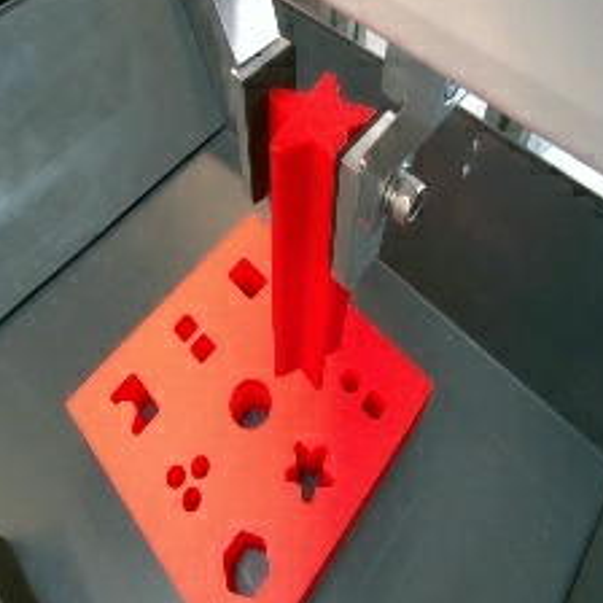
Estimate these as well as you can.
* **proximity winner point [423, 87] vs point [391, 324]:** point [423, 87]
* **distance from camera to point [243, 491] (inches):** 12.9
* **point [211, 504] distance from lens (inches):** 12.7
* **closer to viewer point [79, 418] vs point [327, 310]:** point [327, 310]
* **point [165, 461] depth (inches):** 13.3
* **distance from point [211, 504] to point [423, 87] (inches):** 11.5
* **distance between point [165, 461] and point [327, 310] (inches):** 9.5
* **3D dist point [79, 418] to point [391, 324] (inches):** 12.1
